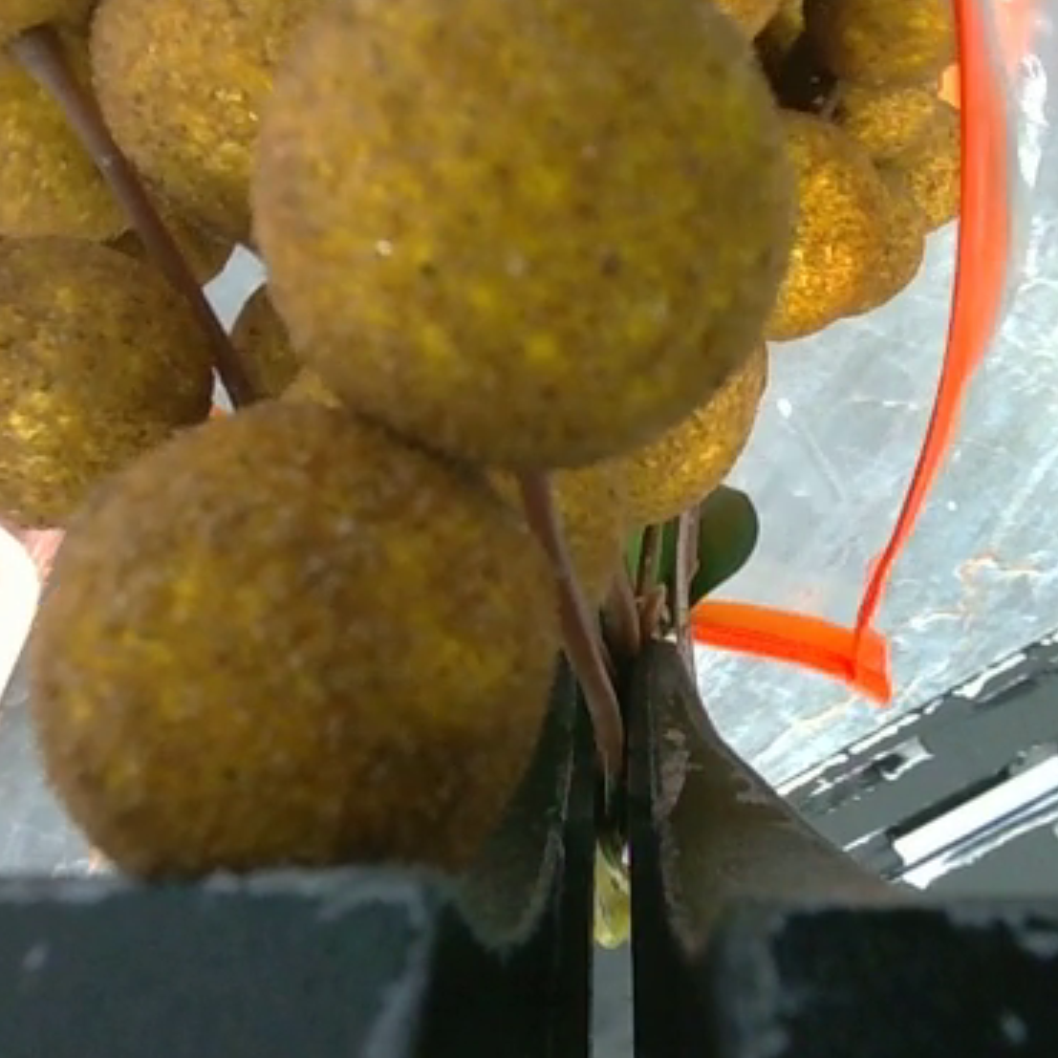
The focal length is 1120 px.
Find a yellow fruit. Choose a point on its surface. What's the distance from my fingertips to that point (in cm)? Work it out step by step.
Where the fingertips would meet: pixel (616, 656), depth ≈ 14.9 cm
Yellow fruit: pixel (523, 233), depth ≈ 5.3 cm
Ahead = object depth − fingertip depth = 5.3 − 14.9 = -9.6 cm
Right of the fingertips ≈ -0.3 cm
Down from the fingertips ≈ -3.2 cm
Straight-line distance = √(ahead² + right² + down²) = √((-9.6)² + (-0.3)² + (-3.2)²) = 10.1 cm
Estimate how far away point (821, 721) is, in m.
0.40
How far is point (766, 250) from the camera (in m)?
0.06
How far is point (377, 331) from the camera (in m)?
0.06
